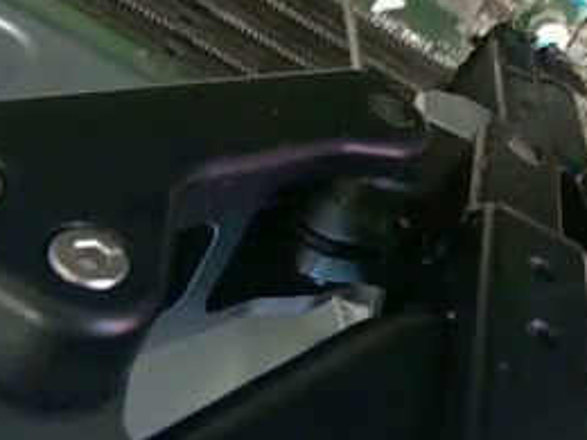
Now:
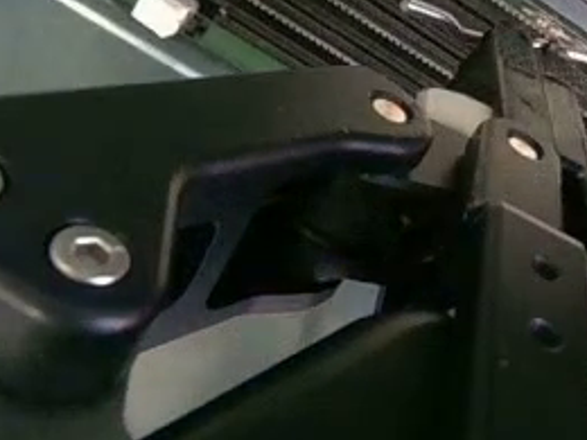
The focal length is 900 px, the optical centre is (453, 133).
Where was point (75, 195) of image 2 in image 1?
on the gripper
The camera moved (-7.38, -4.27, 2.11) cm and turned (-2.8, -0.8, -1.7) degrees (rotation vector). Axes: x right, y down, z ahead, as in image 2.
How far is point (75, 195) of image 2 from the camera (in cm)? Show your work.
In image 1: it moves with the camera, so can't triangulate
Depth by eye ≈ 7.5 cm
